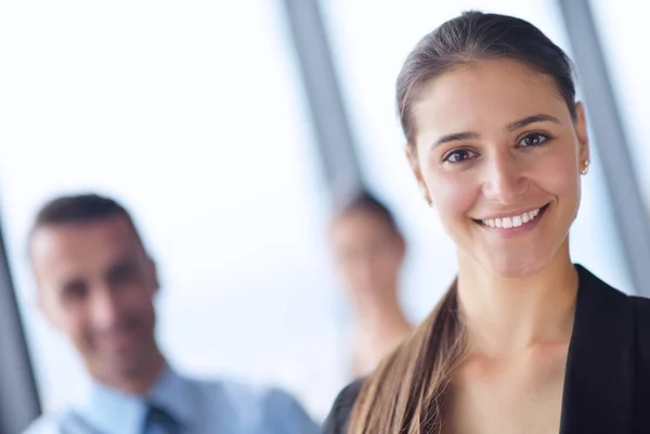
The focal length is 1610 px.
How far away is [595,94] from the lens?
14.7 ft

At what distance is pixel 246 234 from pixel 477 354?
7.59 feet

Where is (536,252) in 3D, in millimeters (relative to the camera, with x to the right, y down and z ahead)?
(227, 38, 1729)

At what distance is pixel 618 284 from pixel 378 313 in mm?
947

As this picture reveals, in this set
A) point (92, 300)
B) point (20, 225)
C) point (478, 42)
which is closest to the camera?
point (478, 42)

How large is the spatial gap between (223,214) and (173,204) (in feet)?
0.54

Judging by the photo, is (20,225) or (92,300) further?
(20,225)

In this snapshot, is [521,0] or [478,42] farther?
[521,0]

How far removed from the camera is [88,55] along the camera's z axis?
4033 mm

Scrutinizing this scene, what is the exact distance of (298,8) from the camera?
4437 mm

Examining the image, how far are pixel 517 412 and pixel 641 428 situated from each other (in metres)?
0.19

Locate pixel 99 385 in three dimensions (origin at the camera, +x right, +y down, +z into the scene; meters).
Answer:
(-0.44, 0.32, 3.11)

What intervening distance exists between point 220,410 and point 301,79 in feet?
4.95

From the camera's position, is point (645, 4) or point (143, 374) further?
point (645, 4)

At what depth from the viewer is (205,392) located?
10.4 feet

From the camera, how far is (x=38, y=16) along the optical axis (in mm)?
3997

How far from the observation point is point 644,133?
443 centimetres

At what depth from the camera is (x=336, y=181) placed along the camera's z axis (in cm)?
434

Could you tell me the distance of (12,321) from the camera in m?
3.78

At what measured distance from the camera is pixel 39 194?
3814 millimetres

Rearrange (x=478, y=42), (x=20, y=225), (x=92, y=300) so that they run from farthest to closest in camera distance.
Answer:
(x=20, y=225)
(x=92, y=300)
(x=478, y=42)

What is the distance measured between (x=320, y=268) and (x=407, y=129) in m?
2.39

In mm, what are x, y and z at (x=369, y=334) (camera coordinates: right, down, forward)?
(105, 274, 3765)
